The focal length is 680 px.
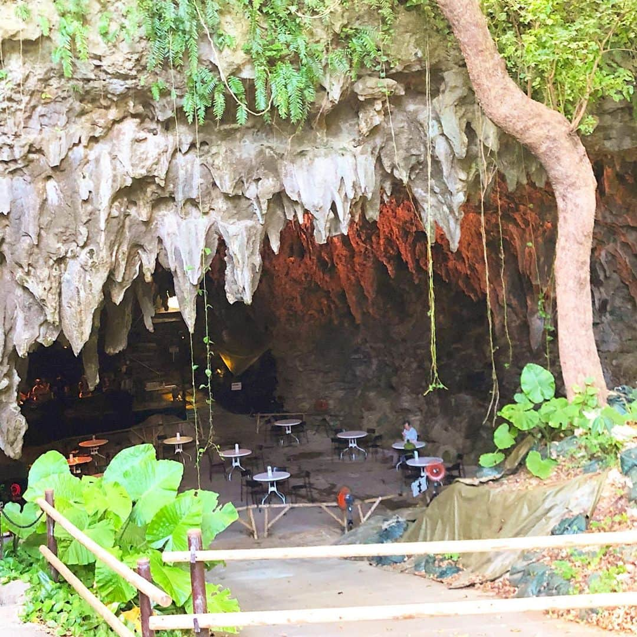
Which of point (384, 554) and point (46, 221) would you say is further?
point (46, 221)

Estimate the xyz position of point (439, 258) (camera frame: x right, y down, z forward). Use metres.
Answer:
(2.55, -1.26, 14.23)

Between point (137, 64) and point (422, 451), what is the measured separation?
10449 millimetres

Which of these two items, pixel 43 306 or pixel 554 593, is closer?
pixel 554 593

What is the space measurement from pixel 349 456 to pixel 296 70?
969 cm

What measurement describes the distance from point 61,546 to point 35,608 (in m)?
0.51

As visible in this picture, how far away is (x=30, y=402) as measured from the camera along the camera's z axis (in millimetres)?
15758

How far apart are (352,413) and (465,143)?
9.88m

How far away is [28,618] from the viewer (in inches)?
180

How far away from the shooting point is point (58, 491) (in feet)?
17.7

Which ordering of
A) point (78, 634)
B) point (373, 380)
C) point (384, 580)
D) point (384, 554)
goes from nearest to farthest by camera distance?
point (384, 554)
point (78, 634)
point (384, 580)
point (373, 380)

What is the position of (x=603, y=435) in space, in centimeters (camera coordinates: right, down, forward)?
(284, 117, 674)

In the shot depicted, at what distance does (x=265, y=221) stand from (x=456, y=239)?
2.53m

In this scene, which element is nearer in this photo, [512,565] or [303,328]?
[512,565]

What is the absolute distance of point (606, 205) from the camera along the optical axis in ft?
36.0

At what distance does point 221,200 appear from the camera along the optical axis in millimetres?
8297

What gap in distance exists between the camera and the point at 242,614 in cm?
309

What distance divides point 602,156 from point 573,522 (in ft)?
20.0

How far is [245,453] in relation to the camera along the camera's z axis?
44.6 feet

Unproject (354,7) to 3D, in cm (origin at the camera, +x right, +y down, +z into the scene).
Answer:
(40, -342, 746)

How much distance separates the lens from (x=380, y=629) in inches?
199

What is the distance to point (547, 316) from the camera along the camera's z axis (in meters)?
11.7

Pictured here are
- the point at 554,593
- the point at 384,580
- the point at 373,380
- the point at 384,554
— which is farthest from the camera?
the point at 373,380
